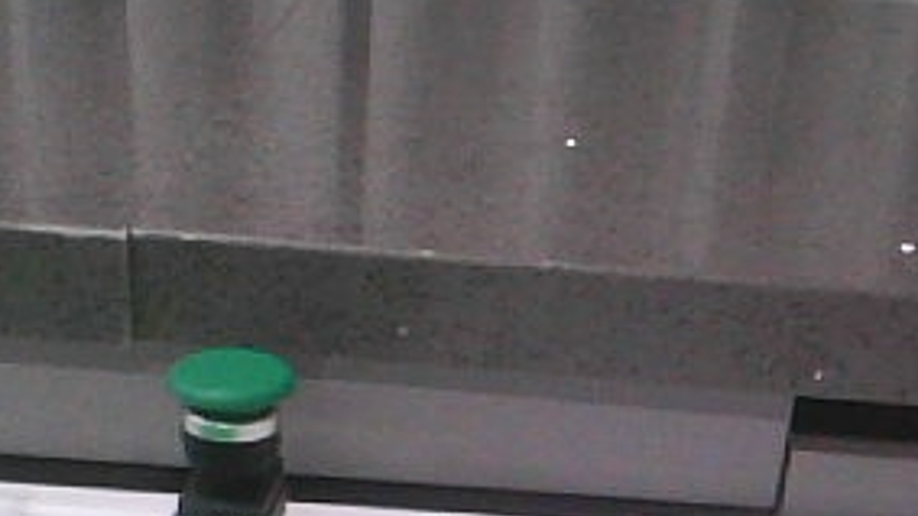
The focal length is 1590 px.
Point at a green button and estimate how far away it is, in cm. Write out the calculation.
Position in the image: (228, 452)
Edge pixels: (186, 472), (283, 472)
Apparent size = 283 - 186 = 97 px
Real size: about 2.9 cm
Distance from the camera = focal length * real size / apparent size = 1590 * 2.9 / 97 = 47.5 cm
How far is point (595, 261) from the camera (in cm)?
51.9
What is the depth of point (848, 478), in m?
0.561
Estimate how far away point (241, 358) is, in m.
0.476
